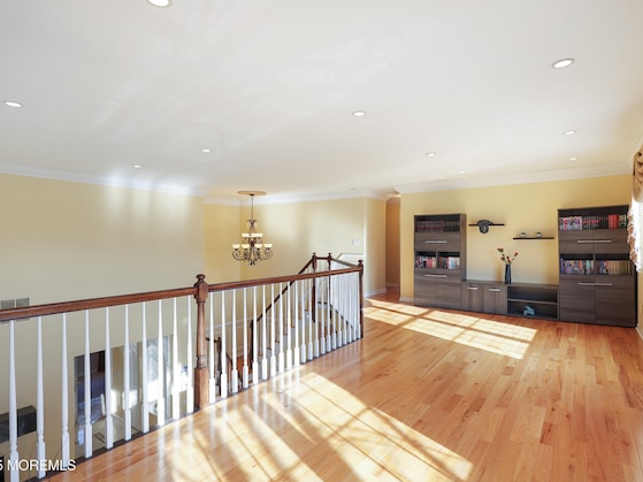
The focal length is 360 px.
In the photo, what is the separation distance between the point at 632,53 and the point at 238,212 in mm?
8836

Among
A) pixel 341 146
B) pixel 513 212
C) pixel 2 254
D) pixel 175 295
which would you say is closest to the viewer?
pixel 175 295

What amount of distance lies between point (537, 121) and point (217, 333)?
285 inches

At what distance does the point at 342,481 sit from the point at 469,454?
0.83 metres

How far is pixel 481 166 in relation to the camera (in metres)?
5.49

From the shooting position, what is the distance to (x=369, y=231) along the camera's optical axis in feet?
27.6

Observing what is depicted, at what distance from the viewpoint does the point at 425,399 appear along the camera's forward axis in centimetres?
298

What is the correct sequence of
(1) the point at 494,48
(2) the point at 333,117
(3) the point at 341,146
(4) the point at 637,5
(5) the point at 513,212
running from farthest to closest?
(5) the point at 513,212, (3) the point at 341,146, (2) the point at 333,117, (1) the point at 494,48, (4) the point at 637,5

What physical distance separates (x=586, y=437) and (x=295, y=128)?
343cm

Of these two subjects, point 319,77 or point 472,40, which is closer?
point 472,40

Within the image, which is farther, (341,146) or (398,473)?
(341,146)

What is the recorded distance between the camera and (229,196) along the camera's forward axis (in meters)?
9.20

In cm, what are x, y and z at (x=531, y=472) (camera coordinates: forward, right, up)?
(203, 120, -132)

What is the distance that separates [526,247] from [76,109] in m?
6.63

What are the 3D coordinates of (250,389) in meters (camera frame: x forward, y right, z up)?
(3.20, -0.63, -1.31)

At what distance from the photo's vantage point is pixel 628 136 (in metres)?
3.99

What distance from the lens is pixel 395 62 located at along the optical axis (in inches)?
92.9

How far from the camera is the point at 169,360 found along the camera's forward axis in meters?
7.13

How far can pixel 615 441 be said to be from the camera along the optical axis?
232cm

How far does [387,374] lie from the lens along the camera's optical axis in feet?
11.7

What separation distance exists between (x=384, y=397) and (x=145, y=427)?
182 cm

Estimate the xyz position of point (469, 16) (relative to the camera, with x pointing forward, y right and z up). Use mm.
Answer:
(1888, 783, 1181)

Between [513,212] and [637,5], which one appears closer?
[637,5]
